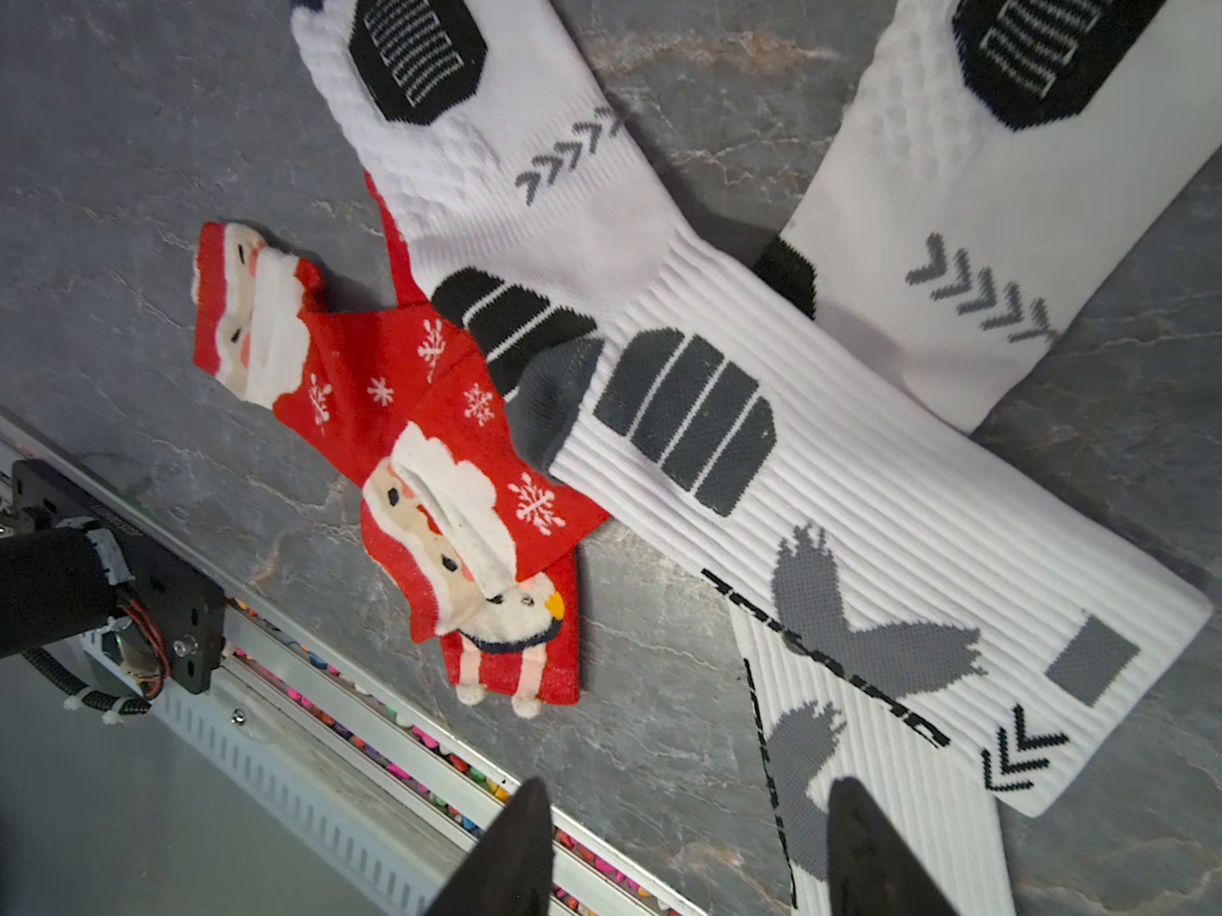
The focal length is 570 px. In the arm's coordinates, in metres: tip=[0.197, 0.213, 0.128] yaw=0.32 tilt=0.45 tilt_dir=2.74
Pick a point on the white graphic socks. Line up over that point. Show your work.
White graphic socks: at (747, 437)
Going straight down, the gripper lands at: (792, 605)
Offset right in the image ≈ -0.015 m
Offset up in the image ≈ 0.052 m
Image right, in the arm's axes = (cos(yaw), sin(yaw)) = (cos(0.32), sin(0.32)) = (0.949, 0.315)
Image up, in the arm's axes = (-sin(yaw), cos(yaw)) = (-0.315, 0.949)
Move = offset right × image right + offset up × image up = -0.015 × (0.949, 0.315) + 0.052 × (-0.315, 0.949) = (-0.031, 0.045) m
Goal = tip + move = (0.197, 0.213) + (-0.031, 0.045) = (0.166, 0.258) m
Length of the move = √((-0.031)² + 0.045²) = 0.055 m
Lined up already (within 0.02 m)? 0.055 ≥ 0.02, so no
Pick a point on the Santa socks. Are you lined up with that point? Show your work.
Santa socks: at (395, 393)
Going straight down, the gripper lands at: (792, 605)
Offset right in the image ≈ -0.181 m
Offset up in the image ≈ 0.064 m
Image right, in the arm's axes = (cos(yaw), sin(yaw)) = (cos(0.32), sin(0.32)) = (0.949, 0.315)
Image up, in the arm's axes = (-sin(yaw), cos(yaw)) = (-0.315, 0.949)
Move = offset right × image right + offset up × image up = -0.181 × (0.949, 0.315) + 0.064 × (-0.315, 0.949) = (-0.192, 0.004) m
Goal = tip + move = (0.197, 0.213) + (-0.192, 0.004) = (0.005, 0.217) m
Length of the move = √((-0.192)² + 0.004²) = 0.192 m
Lined up (within 0.02 m)? 0.192 ≥ 0.02, so no
